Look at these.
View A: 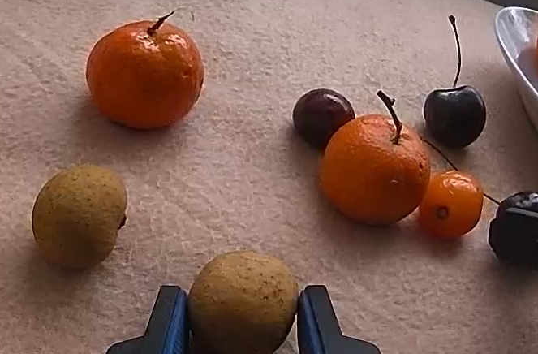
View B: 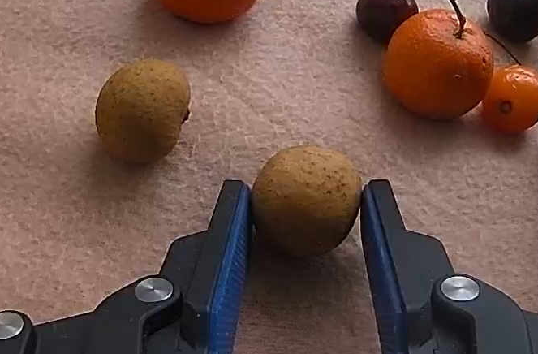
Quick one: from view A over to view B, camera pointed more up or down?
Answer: down
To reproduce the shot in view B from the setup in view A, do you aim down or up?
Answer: down
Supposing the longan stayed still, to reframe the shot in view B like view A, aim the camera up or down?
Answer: up
